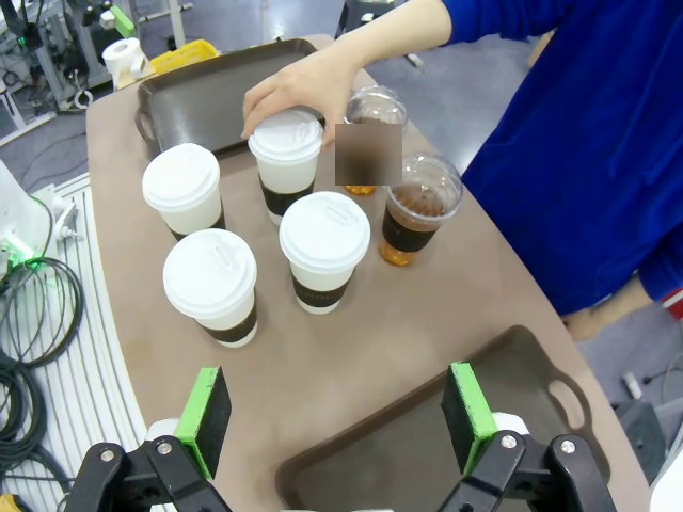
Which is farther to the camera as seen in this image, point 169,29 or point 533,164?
point 169,29

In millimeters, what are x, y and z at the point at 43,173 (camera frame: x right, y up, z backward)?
(-1589, 495, -1580)

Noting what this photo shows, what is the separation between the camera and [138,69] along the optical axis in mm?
1499

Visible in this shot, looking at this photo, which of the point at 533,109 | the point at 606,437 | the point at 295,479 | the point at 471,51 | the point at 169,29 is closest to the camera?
the point at 295,479

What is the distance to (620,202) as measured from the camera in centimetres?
42.9

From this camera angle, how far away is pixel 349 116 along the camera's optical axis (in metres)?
0.472

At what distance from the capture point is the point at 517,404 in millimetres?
466

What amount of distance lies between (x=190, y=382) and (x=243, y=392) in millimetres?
70

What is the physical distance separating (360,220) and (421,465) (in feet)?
0.988

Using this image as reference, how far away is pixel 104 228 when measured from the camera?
1.747 ft

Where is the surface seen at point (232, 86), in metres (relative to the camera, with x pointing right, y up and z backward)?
(-0.221, 0.361, -0.702)

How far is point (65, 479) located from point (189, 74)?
2.654 ft

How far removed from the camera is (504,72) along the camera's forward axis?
2409 millimetres

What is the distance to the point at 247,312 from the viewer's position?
0.387 m

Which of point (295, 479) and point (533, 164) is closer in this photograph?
point (295, 479)

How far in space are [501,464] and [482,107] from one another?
2.463m

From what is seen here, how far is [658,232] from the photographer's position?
40.8cm

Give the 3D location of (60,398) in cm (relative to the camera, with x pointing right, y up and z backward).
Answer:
(-49.8, -23.3, -52.7)

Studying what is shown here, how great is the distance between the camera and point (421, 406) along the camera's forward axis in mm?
457

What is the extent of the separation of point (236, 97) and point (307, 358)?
51.9cm

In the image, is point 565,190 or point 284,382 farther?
point 565,190

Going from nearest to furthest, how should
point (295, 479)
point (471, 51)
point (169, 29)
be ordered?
1. point (295, 479)
2. point (169, 29)
3. point (471, 51)

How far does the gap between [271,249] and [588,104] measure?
49.4 centimetres
